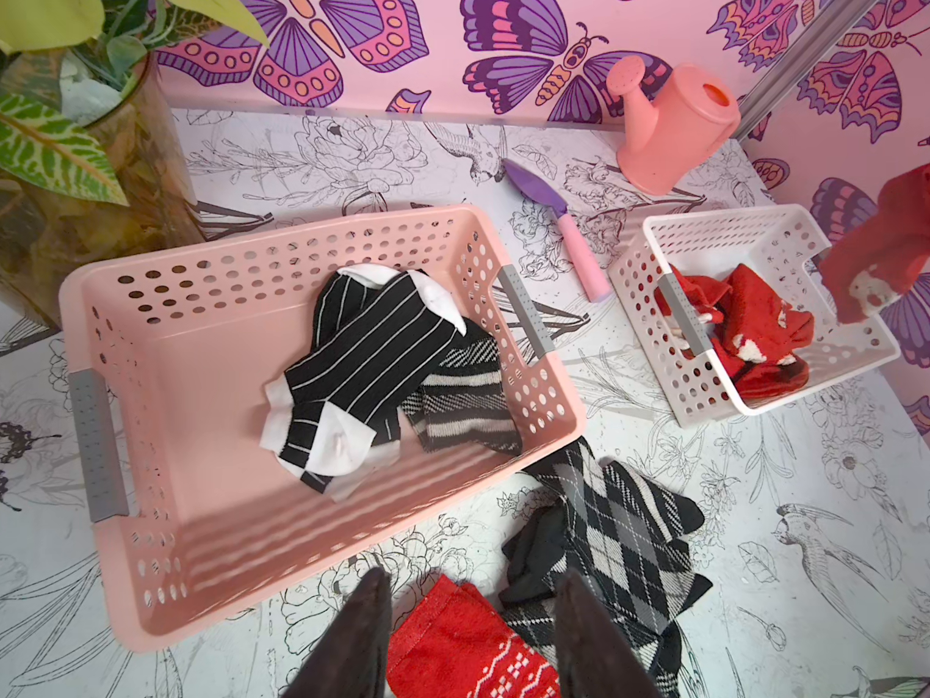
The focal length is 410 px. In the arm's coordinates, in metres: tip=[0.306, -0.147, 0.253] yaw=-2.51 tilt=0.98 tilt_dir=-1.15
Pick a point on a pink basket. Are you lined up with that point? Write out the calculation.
Pink basket: pixel (188, 324)
Going straight down, the gripper lands at: (376, 588)
Offset right in the picture: about -0.165 m
Offset up in the picture: about 0.173 m
Picture right, in the arm's axes = (cos(yaw), sin(yaw)) = (cos(-2.51), sin(-2.51)) = (-0.807, -0.590)
Picture up, in the arm's axes = (-sin(yaw), cos(yaw)) = (0.590, -0.807)
Move = offset right * picture right + offset up * picture up = -0.165 * (-0.807, -0.590) + 0.173 * (0.590, -0.807) = (0.235, -0.042) m
Goal = tip + move = (0.306, -0.147) + (0.235, -0.042) = (0.541, -0.189) m
Length of the move = sqrt(0.235^2 + (-0.042)^2) = 0.239 m
Lined up (within 0.02 m)? 0.239 >= 0.02, so no
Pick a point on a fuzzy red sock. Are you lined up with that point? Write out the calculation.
Fuzzy red sock: pixel (929, 202)
Going straight down, the gripper lands at: (376, 588)
Offset right in the picture: about 0.348 m
Offset up in the picture: about 0.232 m
Picture right, in the arm's axes = (cos(yaw), sin(yaw)) = (cos(-2.51), sin(-2.51)) = (-0.807, -0.590)
Picture up, in the arm's axes = (-sin(yaw), cos(yaw)) = (0.590, -0.807)
Move = offset right * picture right + offset up * picture up = 0.348 * (-0.807, -0.590) + 0.232 * (0.590, -0.807) = (-0.144, -0.393) m
Goal = tip + move = (0.306, -0.147) + (-0.144, -0.393) = (0.162, -0.540) m
Length of the move = sqrt((-0.144)^2 + (-0.393)^2) = 0.419 m
Lined up (within 0.02 m)? 0.419 >= 0.02, so no
